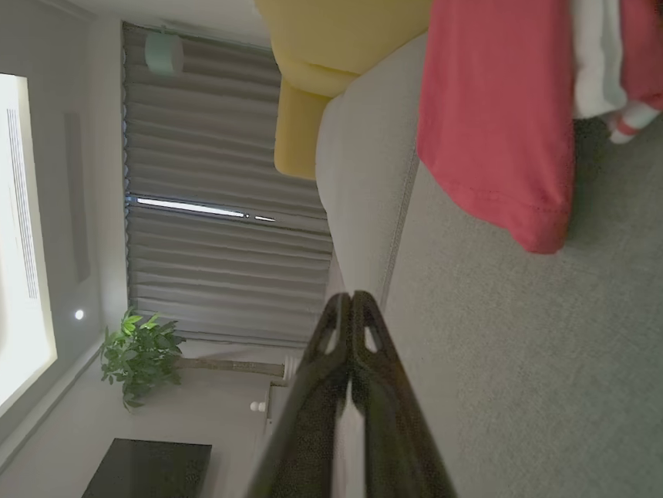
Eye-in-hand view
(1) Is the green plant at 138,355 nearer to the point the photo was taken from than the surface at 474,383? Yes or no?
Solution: no
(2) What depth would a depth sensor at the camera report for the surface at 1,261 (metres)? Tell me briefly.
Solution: Maybe 2.80 metres.
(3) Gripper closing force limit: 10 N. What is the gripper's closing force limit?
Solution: The gripper's closing force limit is 10 N.
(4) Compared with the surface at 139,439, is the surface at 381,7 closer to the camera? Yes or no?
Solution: yes
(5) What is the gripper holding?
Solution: Nothing
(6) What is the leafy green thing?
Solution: A potted plant
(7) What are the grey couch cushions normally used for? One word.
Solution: Sitting
